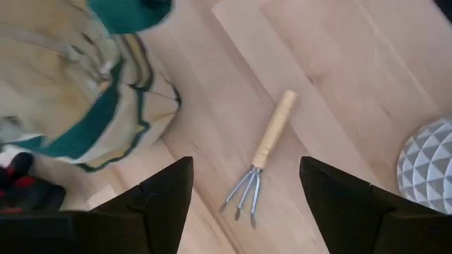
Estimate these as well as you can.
How far do I shift left or right to line up with the small hand rake at (261, 157)? In inches, please. Positive means right.
Answer: 1.0
how far forward along the approach axis is the small hand rake at (261, 157) relative to the finger tips
In inches, please.
Answer: 5.1
